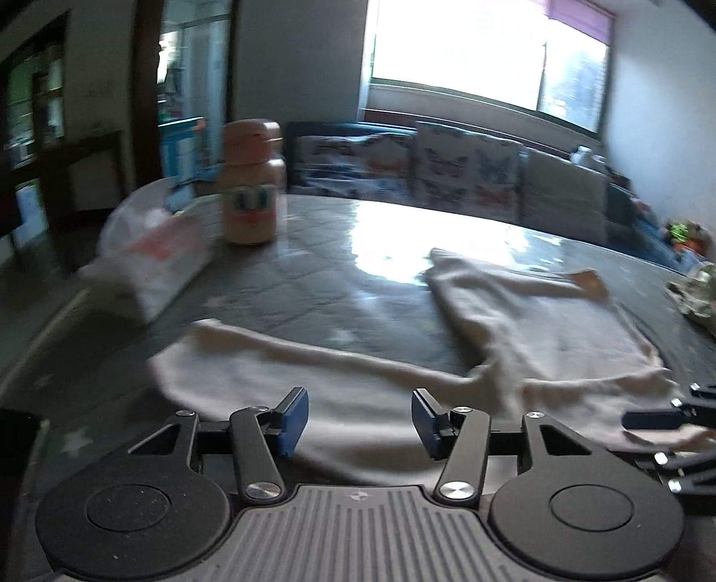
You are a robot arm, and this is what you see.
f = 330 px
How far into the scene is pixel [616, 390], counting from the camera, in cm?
23 cm.
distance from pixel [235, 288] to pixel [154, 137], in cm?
Best guess: 244 cm.
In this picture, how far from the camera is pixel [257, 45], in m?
It's 1.40 m away.
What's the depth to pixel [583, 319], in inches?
It's roughly 13 in from the lens.
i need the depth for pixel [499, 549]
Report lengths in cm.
4 cm, roughly.
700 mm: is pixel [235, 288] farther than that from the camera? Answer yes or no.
no
